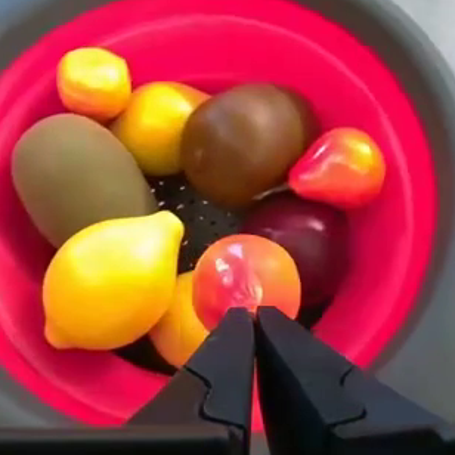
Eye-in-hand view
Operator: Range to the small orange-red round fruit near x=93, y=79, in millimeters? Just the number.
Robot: 195
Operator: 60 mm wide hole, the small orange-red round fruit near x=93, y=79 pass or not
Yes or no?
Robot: yes
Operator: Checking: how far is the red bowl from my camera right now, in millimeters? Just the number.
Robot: 212
